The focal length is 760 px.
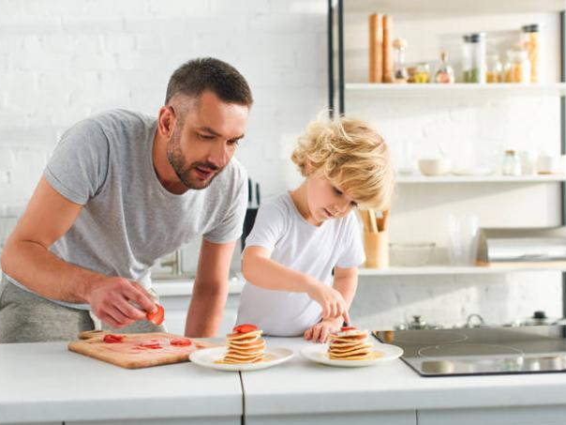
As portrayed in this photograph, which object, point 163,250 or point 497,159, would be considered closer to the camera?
point 163,250

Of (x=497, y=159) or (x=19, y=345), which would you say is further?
(x=497, y=159)

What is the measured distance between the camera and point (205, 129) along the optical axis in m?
1.81

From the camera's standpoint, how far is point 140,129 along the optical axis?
6.68 feet

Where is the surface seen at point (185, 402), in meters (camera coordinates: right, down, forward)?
(-0.17, 0.33, 1.32)

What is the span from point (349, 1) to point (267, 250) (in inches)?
69.5

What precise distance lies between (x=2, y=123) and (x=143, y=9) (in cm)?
87

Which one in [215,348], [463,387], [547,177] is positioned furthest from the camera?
[547,177]

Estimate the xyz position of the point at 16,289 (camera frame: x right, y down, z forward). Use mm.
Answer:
(-758, 218, 2144)

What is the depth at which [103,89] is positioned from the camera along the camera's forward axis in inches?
144

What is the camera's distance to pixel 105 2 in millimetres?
3653

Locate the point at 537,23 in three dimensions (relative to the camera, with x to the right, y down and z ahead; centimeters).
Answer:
(129, -96, 387)

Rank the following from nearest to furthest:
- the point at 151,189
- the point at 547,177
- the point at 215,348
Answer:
1. the point at 215,348
2. the point at 151,189
3. the point at 547,177

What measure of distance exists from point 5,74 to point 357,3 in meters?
1.71

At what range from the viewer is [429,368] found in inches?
59.2

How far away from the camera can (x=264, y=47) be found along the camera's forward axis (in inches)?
147

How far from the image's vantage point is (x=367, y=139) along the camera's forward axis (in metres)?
2.20

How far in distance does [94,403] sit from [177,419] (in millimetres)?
149

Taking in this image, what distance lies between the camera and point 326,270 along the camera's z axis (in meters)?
2.35

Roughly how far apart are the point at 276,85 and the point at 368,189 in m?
1.77

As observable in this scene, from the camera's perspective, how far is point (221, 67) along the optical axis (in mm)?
1861

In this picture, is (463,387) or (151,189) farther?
(151,189)

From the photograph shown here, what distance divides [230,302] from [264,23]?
4.66 feet
